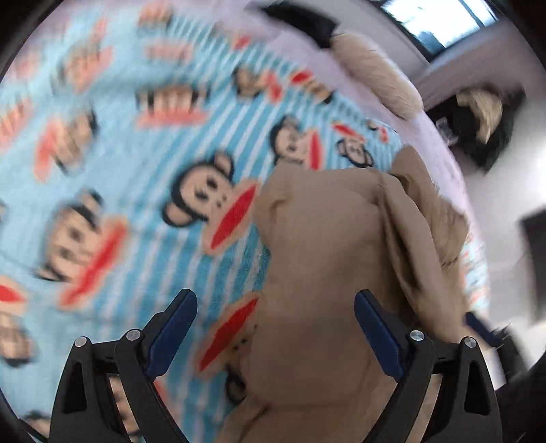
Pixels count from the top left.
(1) Length of the straight line joining point (301, 241) and the monkey-print blanket near (136, 170)? Measure in inches. Answer in a sentence. (Use "None" if it's out of view.)
Solution: The estimated distance from the monkey-print blanket near (136, 170) to point (301, 241) is 5.0in.
(2) What is the Euclidean distance between point (117, 149) and point (161, 225)? Measure in inches. Answer in a sentence.
Solution: The estimated distance from point (161, 225) to point (117, 149) is 2.9in.
(3) Identify whichever of point (357, 253) and point (392, 359) lies farther from the camera. Answer in a sentence.
Solution: Between point (392, 359) and point (357, 253), the one that lies farther from the camera is point (357, 253).
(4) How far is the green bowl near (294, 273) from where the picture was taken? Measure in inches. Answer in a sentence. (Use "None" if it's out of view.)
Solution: None
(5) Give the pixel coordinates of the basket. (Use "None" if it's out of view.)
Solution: None
